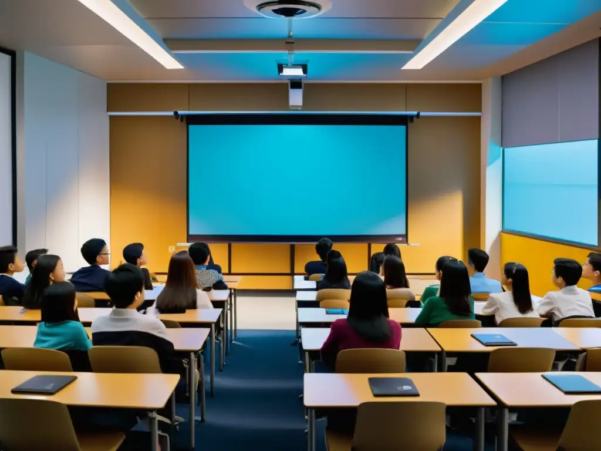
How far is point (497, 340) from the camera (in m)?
3.72
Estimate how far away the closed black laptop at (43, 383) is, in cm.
279.5
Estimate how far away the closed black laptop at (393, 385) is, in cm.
277.5
